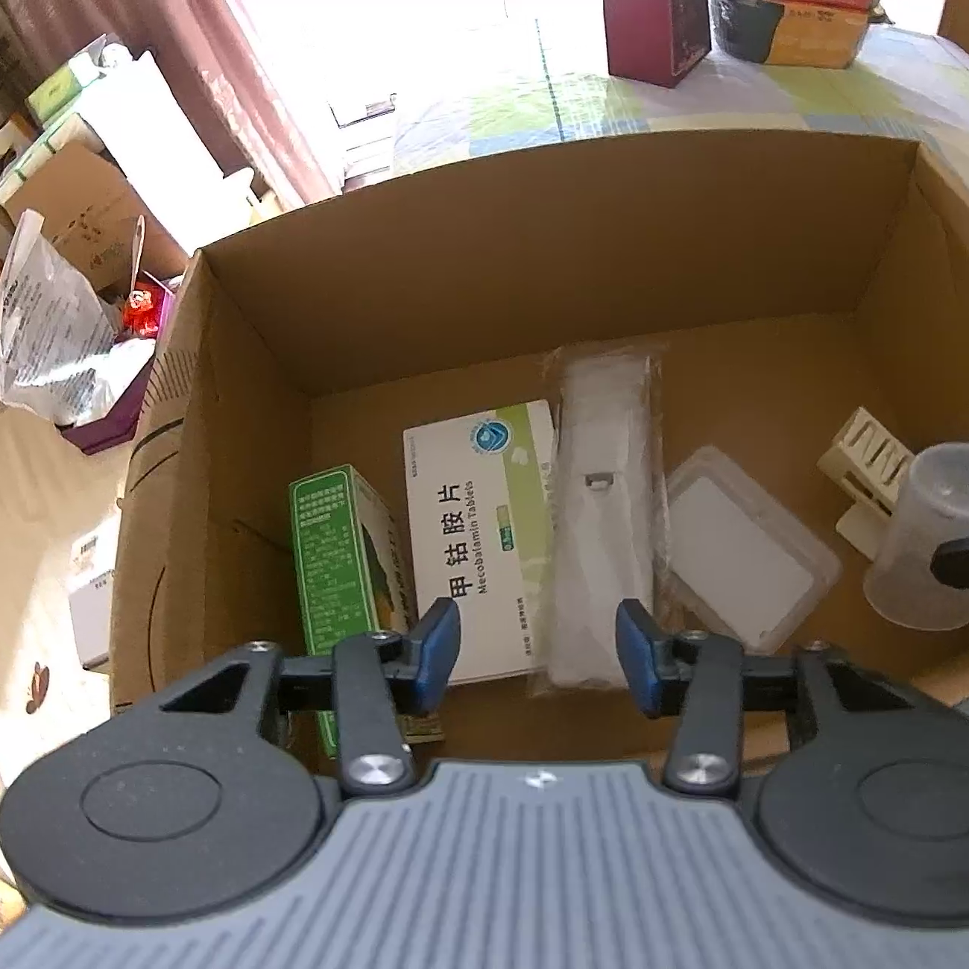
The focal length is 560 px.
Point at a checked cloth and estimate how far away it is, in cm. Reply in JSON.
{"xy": [812, 98], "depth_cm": 38.6}
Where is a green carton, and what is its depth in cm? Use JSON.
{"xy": [331, 551], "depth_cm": 20.4}
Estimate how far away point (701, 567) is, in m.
0.234
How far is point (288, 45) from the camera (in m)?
1.112
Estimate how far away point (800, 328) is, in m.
0.281
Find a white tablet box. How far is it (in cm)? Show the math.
Position in the image: (476, 513)
Endpoints: (412, 549), (548, 539)
Span in the image = √((548 - 412)² + (549 - 539)²) = 136 px
Real span ≈ 5.9 cm
Depth = focal length · real span / span in the image = 560 · 5.9 / 136 = 24.3 cm
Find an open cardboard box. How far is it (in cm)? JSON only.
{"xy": [551, 223], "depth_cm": 21.8}
